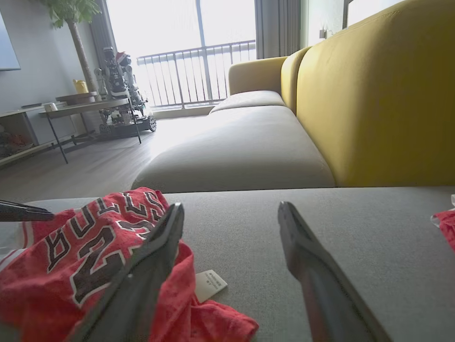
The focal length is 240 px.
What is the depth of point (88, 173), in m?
1.737
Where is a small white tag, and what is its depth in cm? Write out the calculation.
Location: (210, 283)
Endpoints: (199, 272), (213, 294)
Apparent size = sqrt((213 - 199)^2 + (294 - 272)^2) = 26 px
Actual size ≈ 2.7 cm
Distance from the camera = focal length * actual size / apparent size = 240 * 2.7 / 26 = 24.9 cm
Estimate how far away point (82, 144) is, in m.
2.497
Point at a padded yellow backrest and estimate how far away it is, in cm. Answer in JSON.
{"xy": [413, 91], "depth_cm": 41.9}
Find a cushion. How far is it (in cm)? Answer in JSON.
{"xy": [253, 153], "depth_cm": 66.7}
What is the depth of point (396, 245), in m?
0.256
